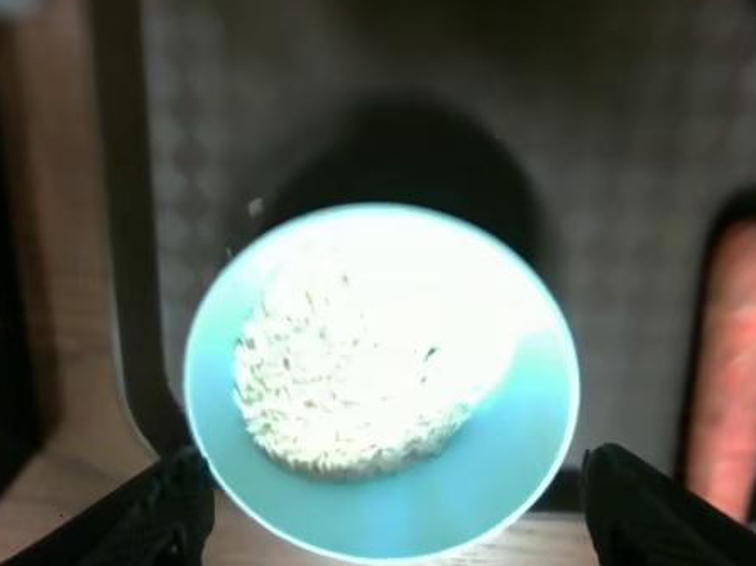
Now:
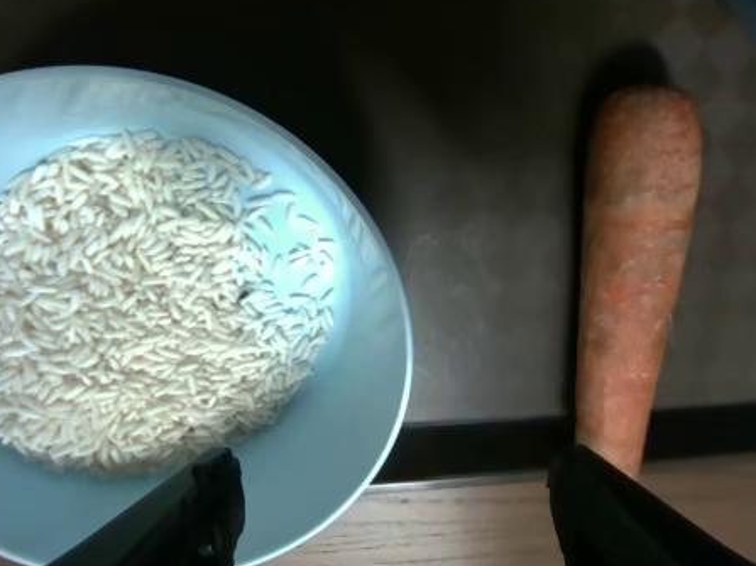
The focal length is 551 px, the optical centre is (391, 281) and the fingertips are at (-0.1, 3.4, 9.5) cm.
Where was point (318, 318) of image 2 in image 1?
[482, 374]
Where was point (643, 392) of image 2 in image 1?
[749, 461]
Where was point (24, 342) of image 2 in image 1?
[282, 373]
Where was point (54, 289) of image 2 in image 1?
[306, 337]
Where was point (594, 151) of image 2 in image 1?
[719, 265]
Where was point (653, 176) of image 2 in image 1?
out of view
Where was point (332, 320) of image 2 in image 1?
[493, 377]
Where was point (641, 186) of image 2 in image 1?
out of view
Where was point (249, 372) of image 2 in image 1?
[425, 411]
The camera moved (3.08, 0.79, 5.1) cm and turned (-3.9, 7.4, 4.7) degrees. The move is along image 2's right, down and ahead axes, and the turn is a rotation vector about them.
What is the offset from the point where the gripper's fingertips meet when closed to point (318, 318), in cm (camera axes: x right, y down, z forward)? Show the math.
Match in image 1: (482, 374)
Lens distortion: small
With the camera's turn undone = (482, 374) rotated by (3.9, -7.4, -4.7) degrees = (415, 330)
Parallax in x = 415 − 318 = 97 px
Pixels from centre = 415 − 391 = 24 px
Depth = (focal length × move right − pixels from centre × move ahead) / parallax = (551 × 3.08 − 24 × 5.1) / 97 = (1697.08 − 122.4) / 97 = 1574.68 / 97 = 16.2 cm
Right of the camera = (x − centre x) × depth / focal length = (318 − 391) × 16.2 / 551 = -2.1 cm
Down from the camera = (y − centre y) × depth / focal length = (318 − 281) × 16.2 / 551 = 1.1 cm
Offset = (right, down, depth) − fingertips = (-2.1, 1.1, 16.2) − (-0.1, 3.4, 9.5) = (-2.0, -2.3, 6.7) cm
Between the fingers? no
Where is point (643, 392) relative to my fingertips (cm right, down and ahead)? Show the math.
Match in image 1: (749, 461)
Lens distortion: small, but the point shifts too little to triangulate reliably
Depth ≈ 15.4 cm
Right of the camera = (x − centre x) × depth / focal length = (643 − 391) × 15.4 / 551 = 7.0 cm
Down from the camera = (y − centre y) × depth / focal length = (392 − 281) × 15.4 / 551 = 3.1 cm
Offset = (right, down, depth) − fingertips = (7.0, 3.1, 15.4) − (-0.1, 3.4, 9.5) = (7.1, -0.3, 5.9) cm
Between the fingers? no
